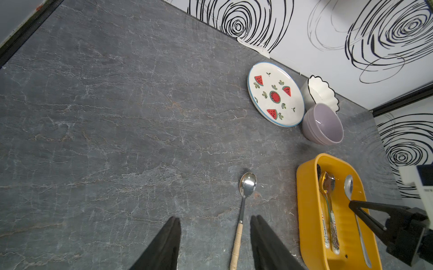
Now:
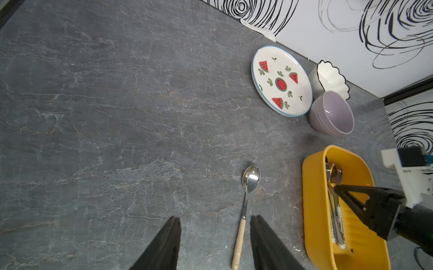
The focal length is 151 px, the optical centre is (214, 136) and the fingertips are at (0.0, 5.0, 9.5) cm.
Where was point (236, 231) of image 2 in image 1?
[234, 235]
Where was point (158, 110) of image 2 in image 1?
[161, 120]
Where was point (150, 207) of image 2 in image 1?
[152, 210]
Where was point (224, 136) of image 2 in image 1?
[222, 144]
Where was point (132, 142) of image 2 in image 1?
[137, 149]
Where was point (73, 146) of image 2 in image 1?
[83, 152]
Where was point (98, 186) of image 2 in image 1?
[105, 190]
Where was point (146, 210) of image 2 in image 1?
[149, 213]
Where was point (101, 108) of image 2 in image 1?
[109, 117]
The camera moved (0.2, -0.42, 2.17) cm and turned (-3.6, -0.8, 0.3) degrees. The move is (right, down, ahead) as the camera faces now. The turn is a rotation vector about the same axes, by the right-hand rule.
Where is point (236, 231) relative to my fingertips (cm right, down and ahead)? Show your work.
Match in image 1: (234, 235)
Lens distortion: small
Corrected for the turn = (234, 235) rotated by (3.6, 0.8, -0.3) degrees = (236, 222)
Disparity in y = 222 - 231 = -9 px, too small to triangulate
Depth by eye ≈ 27.3 cm
Right of the camera ≈ 3.9 cm
Down from the camera ≈ 16.0 cm
Offset = (right, down, depth) - fingertips = (3.9, 16.0, 27.3) - (0.0, 5.0, 9.5) = (3.9, 11.0, 17.8) cm
Between the fingers? no
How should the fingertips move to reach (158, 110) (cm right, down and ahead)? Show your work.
Match in image 1: (161, 120)
Lens distortion: small
Corrected for the turn = (161, 120) rotated by (3.6, 0.8, -0.3) degrees = (163, 111)
Disparity in x = 163 - 158 = 5 px, too small to triangulate
Depth by eye ≈ 28.4 cm
Right of the camera ≈ -10.6 cm
Down from the camera ≈ -4.5 cm
Offset = (right, down, depth) - fingertips = (-10.6, -4.5, 28.4) - (0.0, 5.0, 9.5) = (-10.6, -9.5, 18.9) cm
Between the fingers? no
